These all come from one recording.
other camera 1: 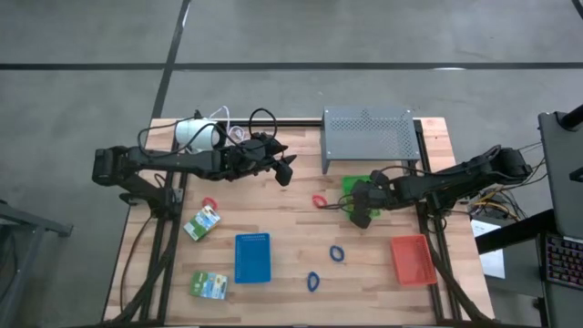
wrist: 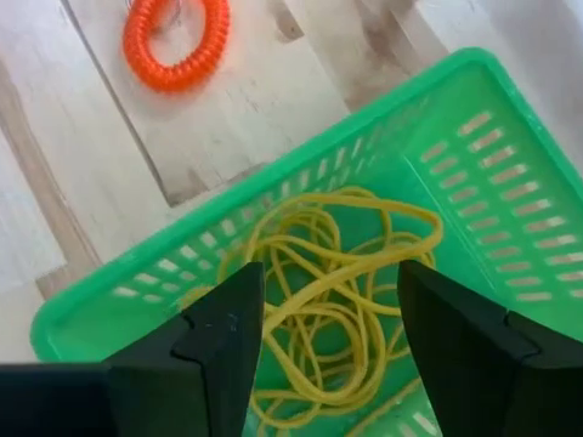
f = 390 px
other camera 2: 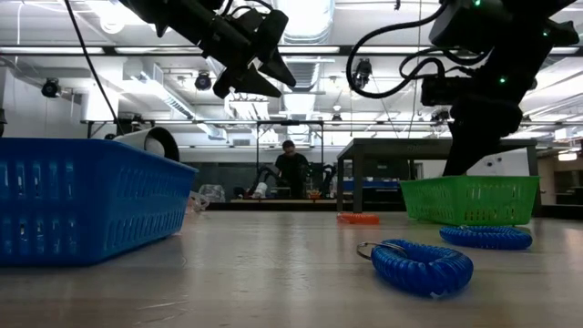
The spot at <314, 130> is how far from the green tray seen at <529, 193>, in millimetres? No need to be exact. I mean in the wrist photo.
92

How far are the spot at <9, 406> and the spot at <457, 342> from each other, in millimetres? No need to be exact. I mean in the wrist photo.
71

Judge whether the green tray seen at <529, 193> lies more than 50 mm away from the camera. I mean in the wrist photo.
yes

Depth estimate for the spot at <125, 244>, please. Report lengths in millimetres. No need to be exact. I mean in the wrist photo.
164

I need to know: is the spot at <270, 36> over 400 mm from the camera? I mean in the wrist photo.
no

